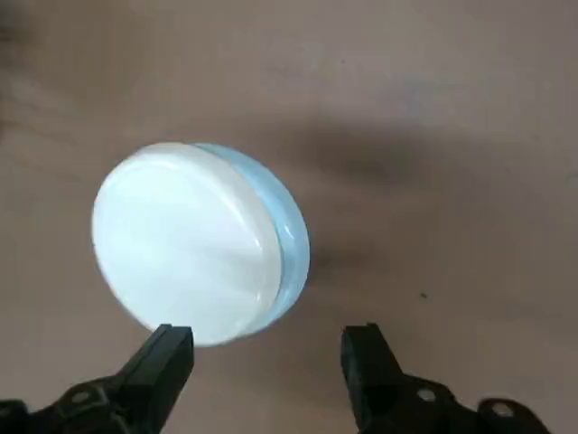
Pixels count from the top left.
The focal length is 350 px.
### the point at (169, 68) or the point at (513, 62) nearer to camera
point at (513, 62)

